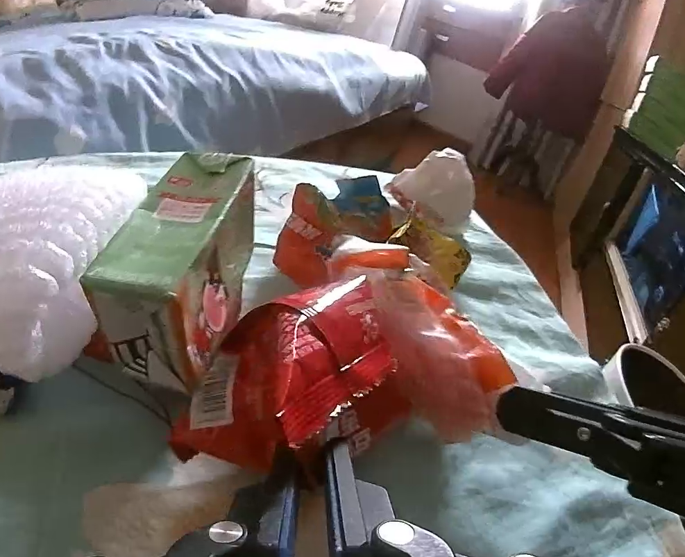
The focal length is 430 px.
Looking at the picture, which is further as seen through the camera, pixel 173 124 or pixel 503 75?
pixel 503 75

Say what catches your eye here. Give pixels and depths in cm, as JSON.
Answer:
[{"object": "white-rimmed trash bin", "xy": [661, 379], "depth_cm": 38.7}, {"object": "red snack wrapper", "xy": [320, 365], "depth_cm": 11.7}, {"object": "green milk carton", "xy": [182, 254], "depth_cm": 12.0}]

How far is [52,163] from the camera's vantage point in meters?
0.29

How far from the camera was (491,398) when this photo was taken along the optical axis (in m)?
0.16

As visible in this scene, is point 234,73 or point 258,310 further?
point 234,73

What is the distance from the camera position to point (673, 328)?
570mm

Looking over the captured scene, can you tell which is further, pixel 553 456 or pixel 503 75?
pixel 503 75

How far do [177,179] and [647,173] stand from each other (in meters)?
1.33

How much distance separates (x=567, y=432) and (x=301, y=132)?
83.3 centimetres

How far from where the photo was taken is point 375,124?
1361mm

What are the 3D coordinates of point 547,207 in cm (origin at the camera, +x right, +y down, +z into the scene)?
(117.1, -43.8, 223.4)

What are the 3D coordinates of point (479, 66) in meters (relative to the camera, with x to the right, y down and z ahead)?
(0.843, -1.311, 2.292)

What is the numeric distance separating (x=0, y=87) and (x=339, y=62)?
81.4 centimetres

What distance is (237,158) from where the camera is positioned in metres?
0.17

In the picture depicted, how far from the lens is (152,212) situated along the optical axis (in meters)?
0.13

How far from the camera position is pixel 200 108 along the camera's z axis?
548mm

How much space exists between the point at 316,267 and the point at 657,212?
107.7cm

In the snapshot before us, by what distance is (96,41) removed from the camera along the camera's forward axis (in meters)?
0.45
